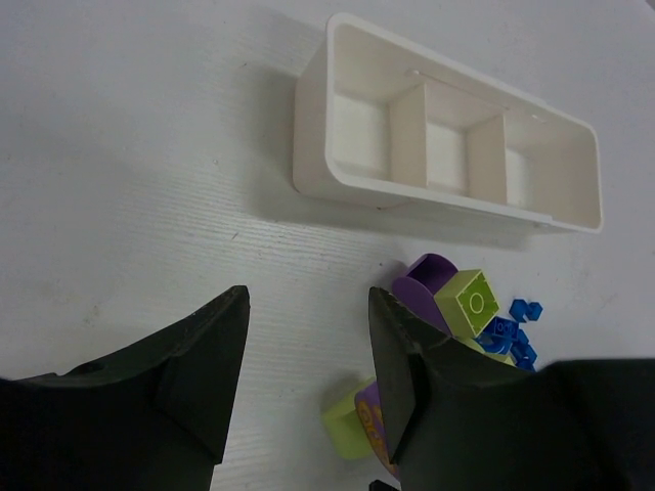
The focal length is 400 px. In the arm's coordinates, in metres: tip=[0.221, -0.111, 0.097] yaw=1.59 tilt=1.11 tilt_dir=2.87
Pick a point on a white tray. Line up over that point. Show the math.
White tray: at (401, 125)
Going straight down, the gripper lands at: (235, 300)
Offset right in the image ≈ 0.115 m
Offset up in the image ≈ 0.127 m
Image right, in the arm's axes = (cos(yaw), sin(yaw)) = (cos(1.59), sin(1.59)) = (-0.019, 1.000)
Image up, in the arm's axes = (-sin(yaw), cos(yaw)) = (-1.000, -0.019)
Move = offset right × image right + offset up × image up = 0.115 × (-0.019, 1.000) + 0.127 × (-1.000, -0.019) = (-0.129, 0.113) m
Target = tip + move = (0.221, -0.111) + (-0.129, 0.113) = (0.092, 0.002) m
Length of the move = √((-0.129)² + 0.113²) = 0.171 m
Lined up before moving (within 0.02 m)? 0.171 ≥ 0.02, so no
